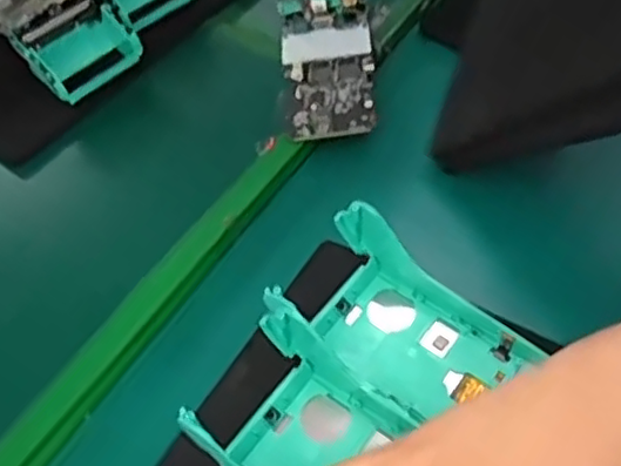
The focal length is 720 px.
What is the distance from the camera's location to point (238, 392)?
0.40 meters

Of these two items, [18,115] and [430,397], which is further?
[18,115]

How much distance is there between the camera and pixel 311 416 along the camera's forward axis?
39.0 centimetres

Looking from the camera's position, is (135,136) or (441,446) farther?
(135,136)

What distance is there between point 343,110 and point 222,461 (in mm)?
262

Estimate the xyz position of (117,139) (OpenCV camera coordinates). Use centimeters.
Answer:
(-14.7, -7.2, 56.6)

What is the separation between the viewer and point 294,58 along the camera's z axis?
54.7 centimetres

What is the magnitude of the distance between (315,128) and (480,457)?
30.2 centimetres

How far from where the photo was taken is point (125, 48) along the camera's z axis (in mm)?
540

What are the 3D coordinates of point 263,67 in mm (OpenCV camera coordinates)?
(-35, -127, 561)

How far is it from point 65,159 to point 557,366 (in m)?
0.42

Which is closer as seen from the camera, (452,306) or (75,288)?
(452,306)

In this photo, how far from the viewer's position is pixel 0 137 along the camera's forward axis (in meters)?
0.56

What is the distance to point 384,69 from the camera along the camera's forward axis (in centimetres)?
53.0

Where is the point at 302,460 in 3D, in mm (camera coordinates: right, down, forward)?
(-4, 119, 375)

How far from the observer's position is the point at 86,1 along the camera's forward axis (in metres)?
0.54

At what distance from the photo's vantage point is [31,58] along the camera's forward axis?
20.50 inches

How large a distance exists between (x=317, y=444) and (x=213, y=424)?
0.06 metres

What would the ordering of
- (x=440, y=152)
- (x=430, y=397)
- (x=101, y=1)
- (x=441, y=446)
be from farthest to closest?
(x=101, y=1)
(x=440, y=152)
(x=430, y=397)
(x=441, y=446)

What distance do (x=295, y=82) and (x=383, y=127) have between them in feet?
0.26

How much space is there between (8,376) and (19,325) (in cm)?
3.7

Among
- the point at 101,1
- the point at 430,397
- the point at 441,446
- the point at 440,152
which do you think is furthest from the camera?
the point at 101,1

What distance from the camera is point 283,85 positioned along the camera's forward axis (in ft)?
1.77
